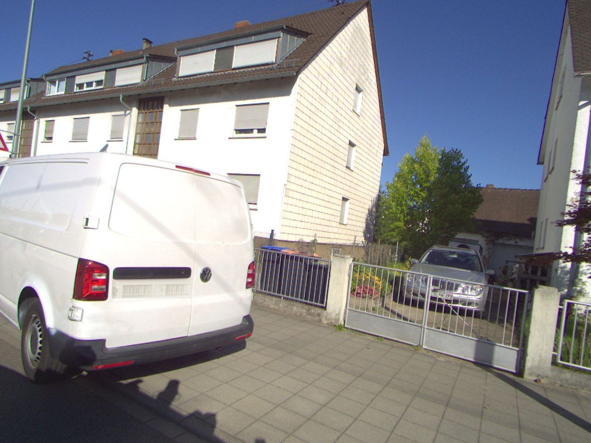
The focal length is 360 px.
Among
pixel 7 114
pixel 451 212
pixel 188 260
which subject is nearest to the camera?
pixel 188 260

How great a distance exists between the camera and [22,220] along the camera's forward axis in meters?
3.43

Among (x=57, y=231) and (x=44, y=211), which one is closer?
(x=57, y=231)

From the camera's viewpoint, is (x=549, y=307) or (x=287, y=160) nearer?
(x=549, y=307)

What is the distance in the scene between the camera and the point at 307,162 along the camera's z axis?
583 inches

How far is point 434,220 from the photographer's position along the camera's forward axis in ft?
55.4

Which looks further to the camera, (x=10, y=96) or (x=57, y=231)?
(x=10, y=96)

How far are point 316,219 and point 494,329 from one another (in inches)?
372

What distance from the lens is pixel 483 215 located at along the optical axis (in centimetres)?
2405

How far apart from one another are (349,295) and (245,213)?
2962 mm

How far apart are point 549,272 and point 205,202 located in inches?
435

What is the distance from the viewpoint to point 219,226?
3385 millimetres

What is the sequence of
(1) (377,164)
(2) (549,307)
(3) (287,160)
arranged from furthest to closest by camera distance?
(1) (377,164) → (3) (287,160) → (2) (549,307)

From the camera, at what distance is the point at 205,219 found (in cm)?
328

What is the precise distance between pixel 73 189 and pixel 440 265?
27.5ft

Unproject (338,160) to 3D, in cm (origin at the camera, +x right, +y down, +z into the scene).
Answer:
(201, -278, 1739)

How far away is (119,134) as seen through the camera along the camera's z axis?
1892 centimetres

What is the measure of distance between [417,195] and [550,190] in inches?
226

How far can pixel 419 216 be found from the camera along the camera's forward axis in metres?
17.4

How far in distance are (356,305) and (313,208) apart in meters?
8.30

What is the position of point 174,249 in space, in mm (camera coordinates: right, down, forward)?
(-995, 220, 2963)

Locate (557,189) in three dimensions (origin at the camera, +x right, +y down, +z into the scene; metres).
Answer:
(8.26, -0.95, 11.77)

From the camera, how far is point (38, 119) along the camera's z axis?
75.5 ft
